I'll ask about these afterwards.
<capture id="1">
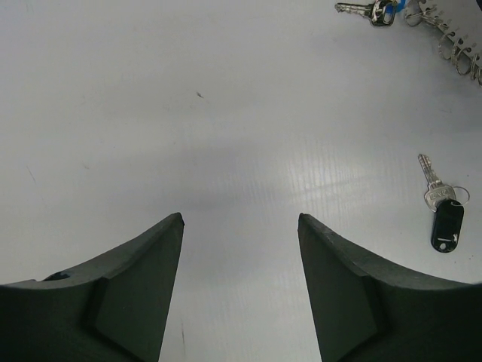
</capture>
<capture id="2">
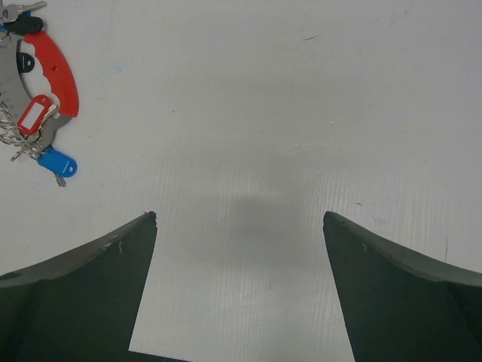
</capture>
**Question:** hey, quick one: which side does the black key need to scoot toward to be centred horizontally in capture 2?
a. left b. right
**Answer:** b.

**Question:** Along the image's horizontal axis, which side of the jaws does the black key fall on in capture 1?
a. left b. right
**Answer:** b.

